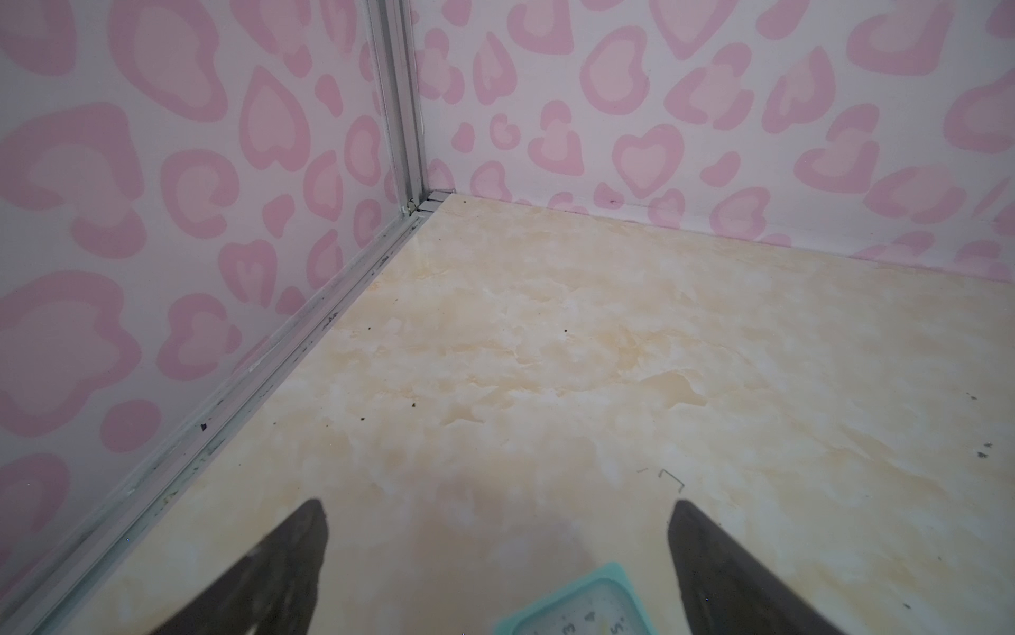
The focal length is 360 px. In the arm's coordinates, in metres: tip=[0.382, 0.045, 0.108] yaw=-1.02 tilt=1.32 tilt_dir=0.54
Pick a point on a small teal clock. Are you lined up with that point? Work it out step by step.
Small teal clock: pixel (597, 607)
Where the gripper would land if lowered straight down: (489, 617)
Error right in the picture ≈ 0.042 m
Error up in the picture ≈ -0.002 m
Picture right, in the arm's axes = (cos(yaw), sin(yaw)) = (cos(-1.02), sin(-1.02)) = (0.523, -0.852)
Picture up, in the arm's axes = (-sin(yaw), cos(yaw)) = (0.852, 0.523)
Move = error right × picture right + error up × picture up = 0.042 × (0.523, -0.852) + (-0.002) × (0.852, 0.523) = (0.020, -0.037) m
Goal = tip + move = (0.382, 0.045) + (0.020, -0.037) = (0.402, 0.008) m
Length of the move = √(0.020² + (-0.037)²) = 0.042 m
Lined up (within 0.02 m)? 0.042 ≥ 0.02, so no
